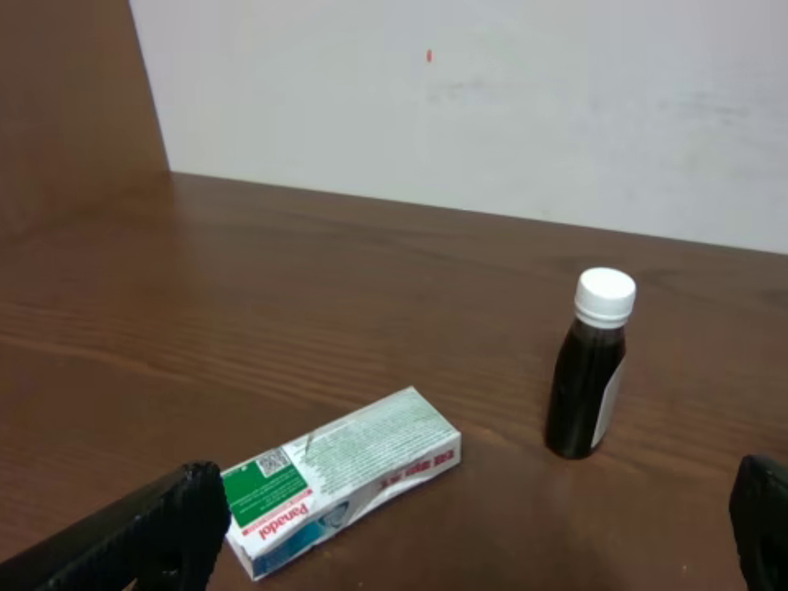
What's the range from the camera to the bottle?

about 28.7 cm

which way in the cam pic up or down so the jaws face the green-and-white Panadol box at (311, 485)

down

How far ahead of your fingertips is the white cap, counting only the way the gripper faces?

about 17.6 cm

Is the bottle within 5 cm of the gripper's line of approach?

no

